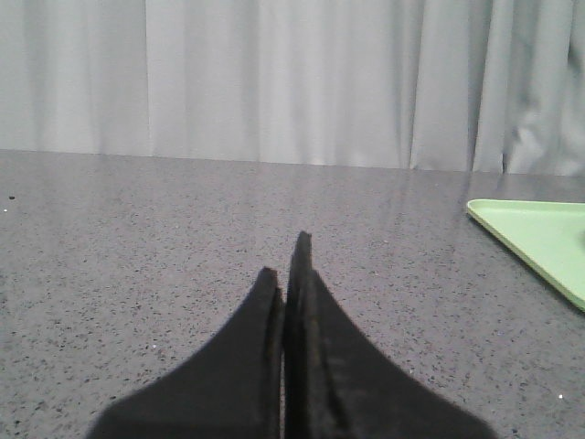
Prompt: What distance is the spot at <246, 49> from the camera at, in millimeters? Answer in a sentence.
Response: It's roughly 710 mm from the lens.

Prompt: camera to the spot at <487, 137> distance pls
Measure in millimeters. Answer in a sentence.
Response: Its depth is about 768 mm.

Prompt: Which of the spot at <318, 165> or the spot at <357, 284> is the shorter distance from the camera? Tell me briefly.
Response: The spot at <357, 284>.

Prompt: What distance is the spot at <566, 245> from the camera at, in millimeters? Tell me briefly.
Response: Roughly 460 mm from the viewpoint.

